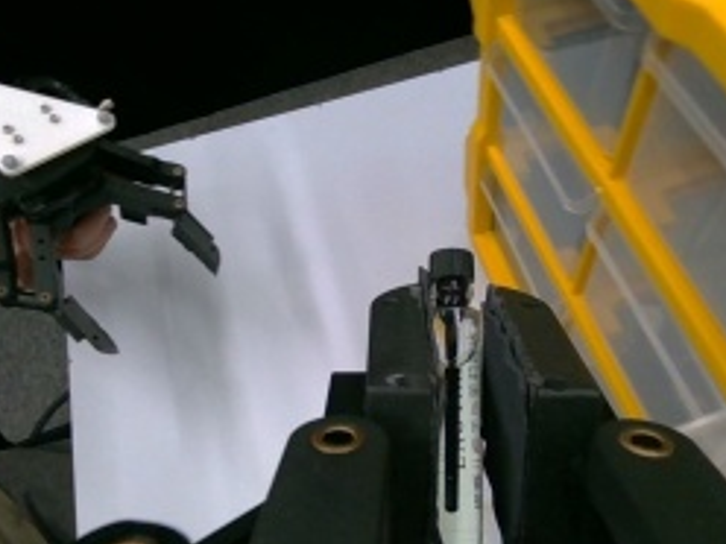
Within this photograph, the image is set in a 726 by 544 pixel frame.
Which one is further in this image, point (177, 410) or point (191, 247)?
point (177, 410)

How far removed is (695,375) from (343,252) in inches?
13.02

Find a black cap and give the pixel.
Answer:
[452,267]

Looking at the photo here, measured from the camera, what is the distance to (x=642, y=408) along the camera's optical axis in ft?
1.010

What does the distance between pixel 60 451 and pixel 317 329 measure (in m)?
0.267

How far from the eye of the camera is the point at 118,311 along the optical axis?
52.2cm

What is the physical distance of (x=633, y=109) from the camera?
0.764 feet

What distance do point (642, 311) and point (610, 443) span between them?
0.214m

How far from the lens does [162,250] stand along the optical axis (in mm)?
550

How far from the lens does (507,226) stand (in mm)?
407

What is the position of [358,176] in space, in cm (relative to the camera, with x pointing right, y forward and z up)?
(-0.3, 57.2, 8.5)

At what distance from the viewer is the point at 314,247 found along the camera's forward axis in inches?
21.08

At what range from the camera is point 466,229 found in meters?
0.529

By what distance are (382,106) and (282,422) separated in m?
0.321

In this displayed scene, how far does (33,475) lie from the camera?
21.70 inches

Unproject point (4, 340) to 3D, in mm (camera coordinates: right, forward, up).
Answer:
(-683, 1238, -132)

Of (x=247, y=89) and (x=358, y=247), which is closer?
(x=358, y=247)

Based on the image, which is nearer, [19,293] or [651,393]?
[651,393]
